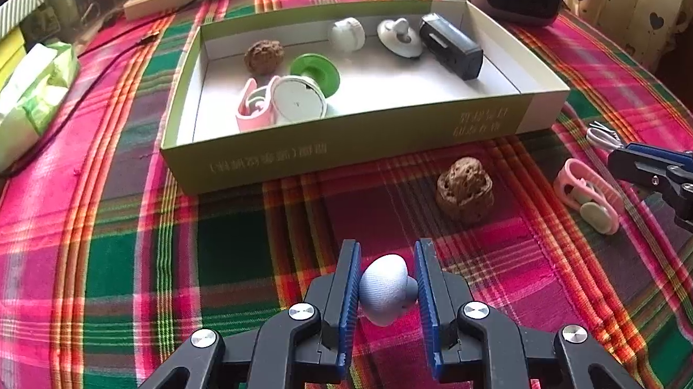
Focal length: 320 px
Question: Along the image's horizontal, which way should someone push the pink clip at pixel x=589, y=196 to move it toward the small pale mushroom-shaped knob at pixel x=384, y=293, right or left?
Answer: Left.

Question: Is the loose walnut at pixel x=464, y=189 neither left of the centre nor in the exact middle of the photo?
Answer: Yes.

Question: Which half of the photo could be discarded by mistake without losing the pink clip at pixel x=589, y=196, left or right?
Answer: Left.

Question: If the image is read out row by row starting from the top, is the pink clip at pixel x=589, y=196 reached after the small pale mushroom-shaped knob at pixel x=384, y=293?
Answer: No.

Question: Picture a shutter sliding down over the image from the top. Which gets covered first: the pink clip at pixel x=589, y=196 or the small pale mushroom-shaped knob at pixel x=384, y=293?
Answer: The pink clip.

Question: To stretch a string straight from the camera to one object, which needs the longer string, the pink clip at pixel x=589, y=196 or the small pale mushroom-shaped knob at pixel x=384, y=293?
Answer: The pink clip.

